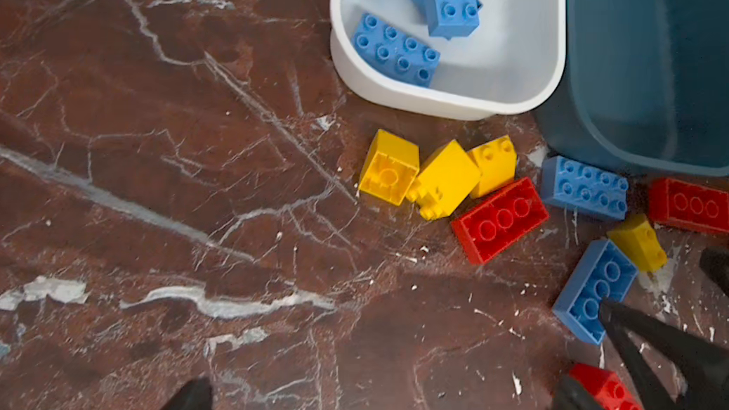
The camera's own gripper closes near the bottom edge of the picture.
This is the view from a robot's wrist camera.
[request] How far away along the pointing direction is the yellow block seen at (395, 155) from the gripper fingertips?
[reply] 210 mm
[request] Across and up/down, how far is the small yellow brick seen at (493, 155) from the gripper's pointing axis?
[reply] right by 79 mm, down by 70 mm
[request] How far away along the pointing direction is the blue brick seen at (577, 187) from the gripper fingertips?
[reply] 240 mm
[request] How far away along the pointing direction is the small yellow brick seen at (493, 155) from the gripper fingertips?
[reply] 225 mm
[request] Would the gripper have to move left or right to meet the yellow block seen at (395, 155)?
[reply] right
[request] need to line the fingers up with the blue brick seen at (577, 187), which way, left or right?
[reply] right
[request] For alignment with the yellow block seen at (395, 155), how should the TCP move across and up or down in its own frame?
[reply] right by 11 mm, down by 62 mm
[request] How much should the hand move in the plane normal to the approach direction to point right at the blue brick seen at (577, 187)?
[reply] right by 150 mm, down by 105 mm
